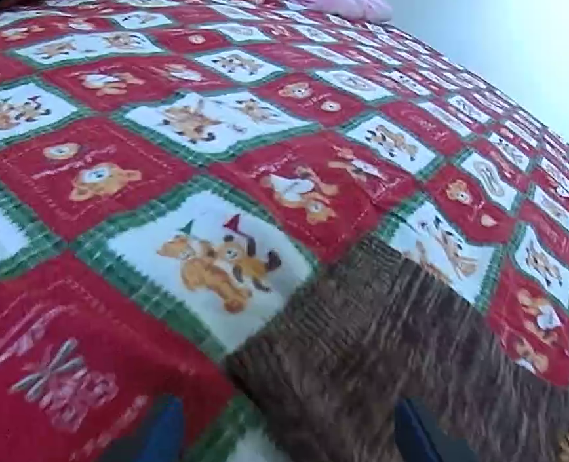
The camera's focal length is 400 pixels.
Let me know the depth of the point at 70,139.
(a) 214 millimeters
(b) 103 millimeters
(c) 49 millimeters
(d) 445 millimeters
(a) 214 millimeters
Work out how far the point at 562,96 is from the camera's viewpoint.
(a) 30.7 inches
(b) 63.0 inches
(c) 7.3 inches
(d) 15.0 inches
(b) 63.0 inches
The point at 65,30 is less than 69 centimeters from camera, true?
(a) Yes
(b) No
(a) Yes
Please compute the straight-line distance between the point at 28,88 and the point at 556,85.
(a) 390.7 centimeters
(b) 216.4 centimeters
(b) 216.4 centimeters
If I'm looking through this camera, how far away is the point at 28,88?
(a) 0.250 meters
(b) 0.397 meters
(a) 0.250 meters
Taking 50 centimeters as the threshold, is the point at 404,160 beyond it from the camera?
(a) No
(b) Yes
(a) No
